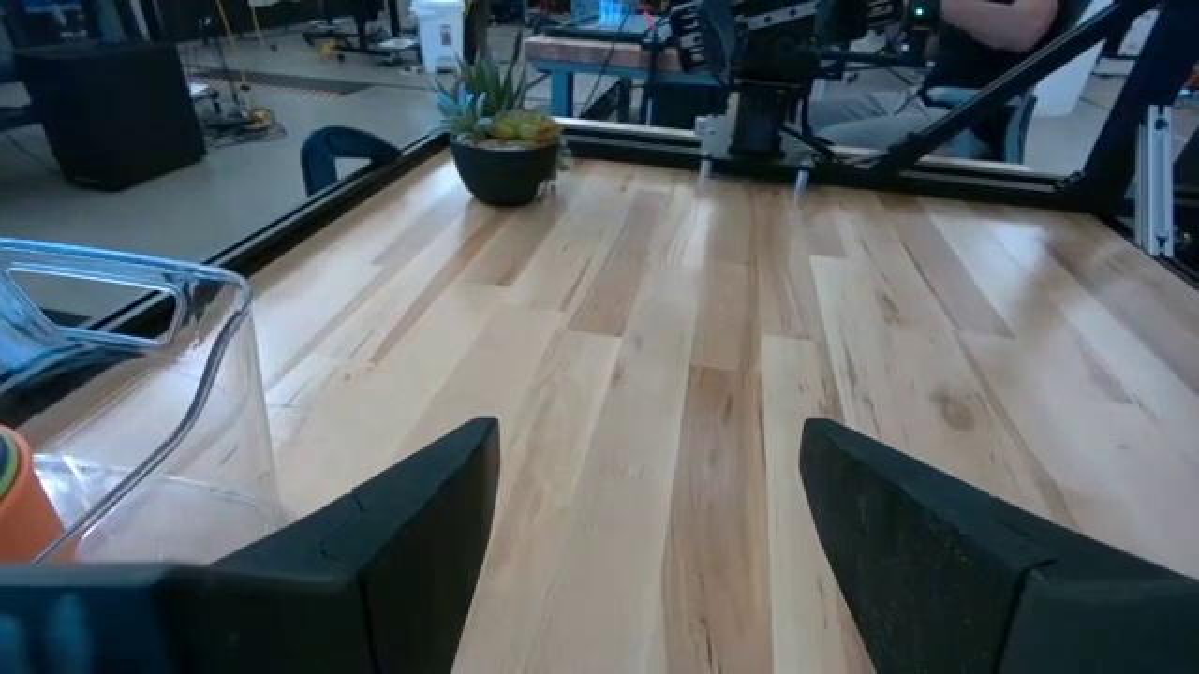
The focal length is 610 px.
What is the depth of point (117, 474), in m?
0.274
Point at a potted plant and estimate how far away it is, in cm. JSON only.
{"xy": [506, 137], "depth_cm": 53.9}
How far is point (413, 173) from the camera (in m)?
0.655
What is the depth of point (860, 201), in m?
0.650
